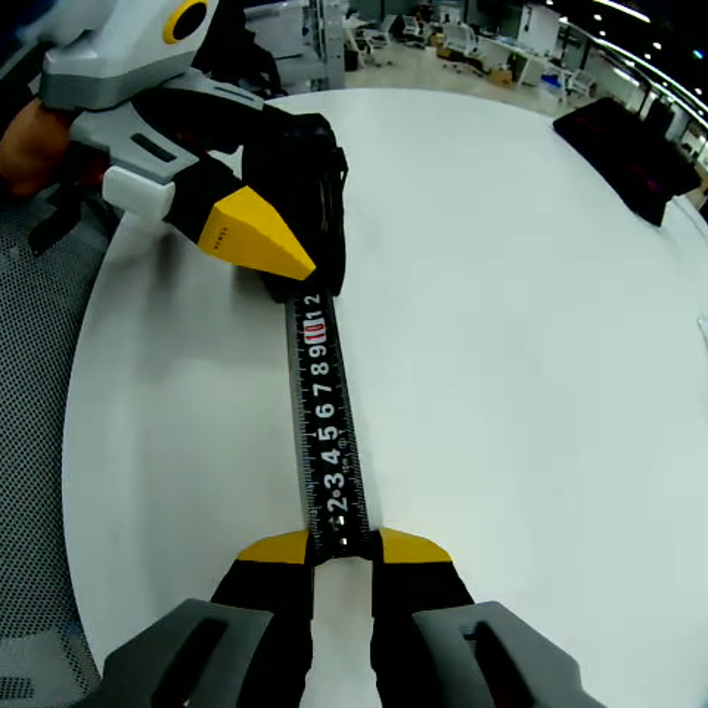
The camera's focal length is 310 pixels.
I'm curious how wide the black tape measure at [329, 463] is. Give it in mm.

23 millimeters

